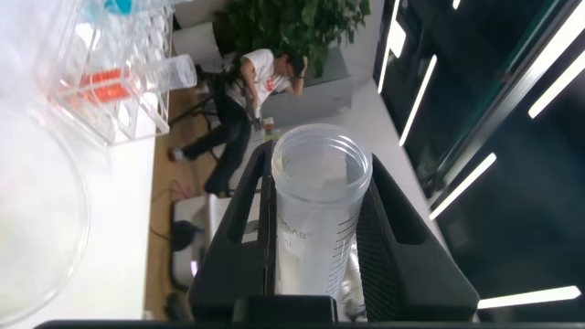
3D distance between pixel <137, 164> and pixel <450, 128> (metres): 4.46
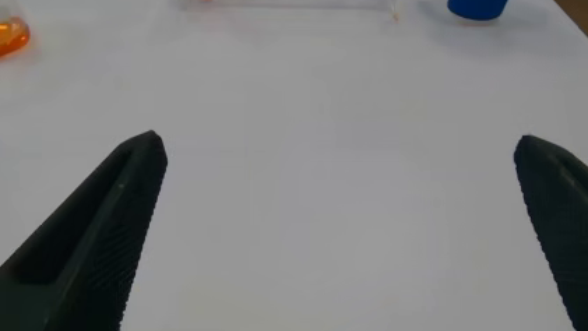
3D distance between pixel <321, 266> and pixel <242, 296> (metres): 0.05
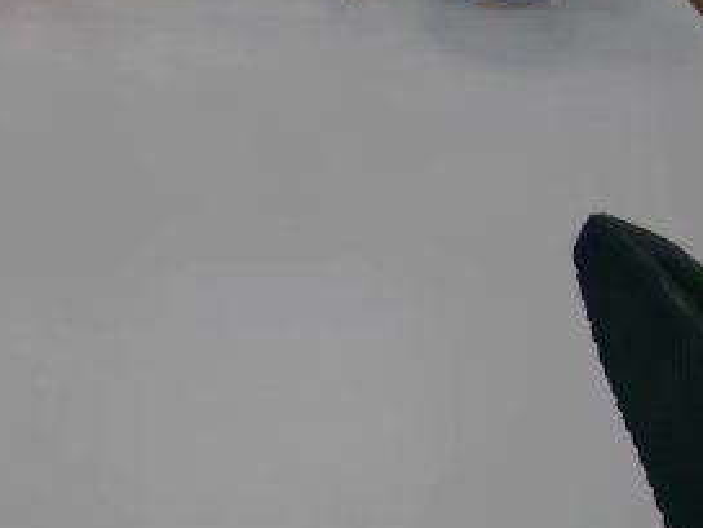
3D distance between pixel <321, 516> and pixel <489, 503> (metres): 0.05
